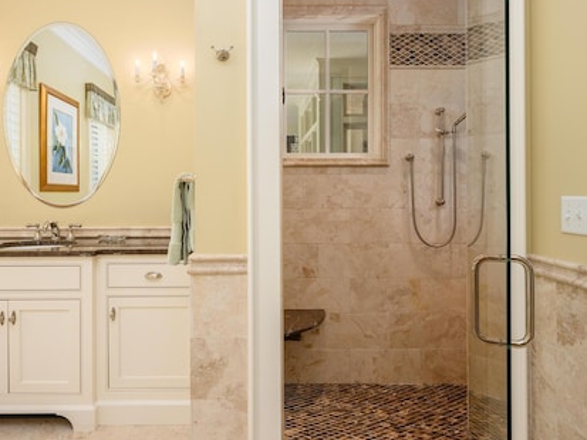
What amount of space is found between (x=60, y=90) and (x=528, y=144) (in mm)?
2670

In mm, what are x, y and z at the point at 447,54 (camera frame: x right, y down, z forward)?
(963, -1047, 3036)

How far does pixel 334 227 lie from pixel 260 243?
1.65 m

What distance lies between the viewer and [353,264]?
3.07 m

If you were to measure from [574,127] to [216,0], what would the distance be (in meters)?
1.12

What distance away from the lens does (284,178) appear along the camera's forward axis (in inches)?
119

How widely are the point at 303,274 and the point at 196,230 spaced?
5.22ft

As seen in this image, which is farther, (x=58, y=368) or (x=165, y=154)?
(x=165, y=154)

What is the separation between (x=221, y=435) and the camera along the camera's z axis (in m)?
1.55

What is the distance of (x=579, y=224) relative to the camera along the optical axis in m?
1.32

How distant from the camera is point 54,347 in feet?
7.97

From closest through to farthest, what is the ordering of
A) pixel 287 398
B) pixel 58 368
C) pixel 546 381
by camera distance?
pixel 546 381 → pixel 58 368 → pixel 287 398

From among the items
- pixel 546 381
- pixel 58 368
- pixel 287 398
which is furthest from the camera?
pixel 287 398

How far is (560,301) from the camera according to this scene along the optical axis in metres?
1.39

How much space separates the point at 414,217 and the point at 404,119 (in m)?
0.62

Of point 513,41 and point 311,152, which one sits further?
point 311,152

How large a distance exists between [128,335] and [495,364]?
5.88 ft

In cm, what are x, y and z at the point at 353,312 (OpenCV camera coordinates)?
(37, 58, 309)

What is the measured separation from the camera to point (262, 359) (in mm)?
1463

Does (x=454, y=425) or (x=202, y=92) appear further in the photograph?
(x=454, y=425)

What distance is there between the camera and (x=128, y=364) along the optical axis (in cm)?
250

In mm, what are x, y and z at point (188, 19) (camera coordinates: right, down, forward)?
(-658, -1256, 2885)

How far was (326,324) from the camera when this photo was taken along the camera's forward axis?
308 centimetres
